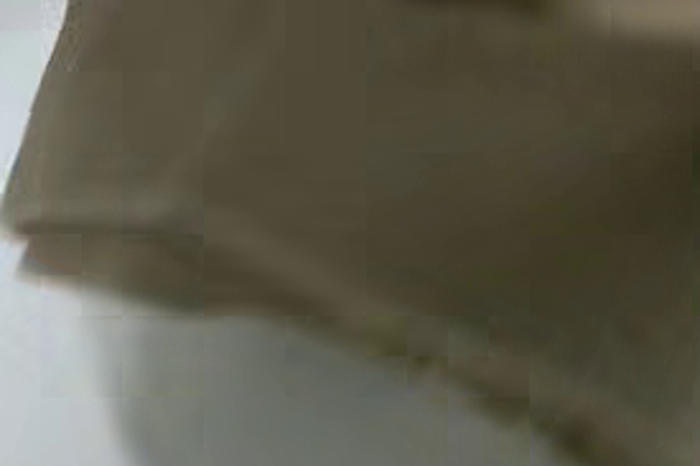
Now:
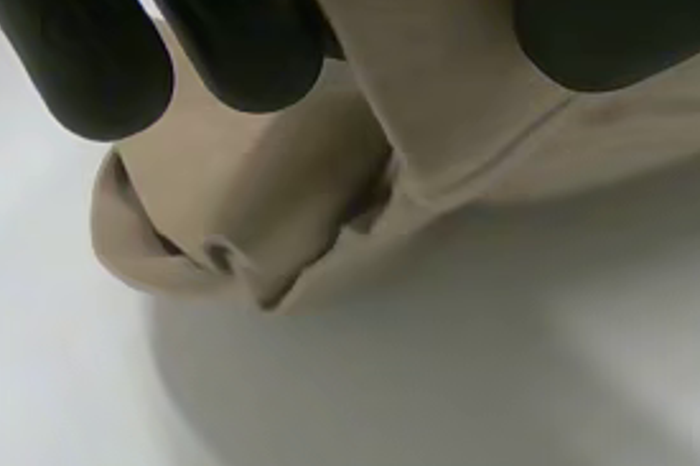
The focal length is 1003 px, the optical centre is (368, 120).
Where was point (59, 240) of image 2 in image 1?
out of view
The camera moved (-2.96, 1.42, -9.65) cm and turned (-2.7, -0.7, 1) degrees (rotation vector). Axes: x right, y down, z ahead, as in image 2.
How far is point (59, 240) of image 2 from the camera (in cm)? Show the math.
Match in image 1: out of view, so can't triangulate
Estimated depth ≈ 35.2 cm
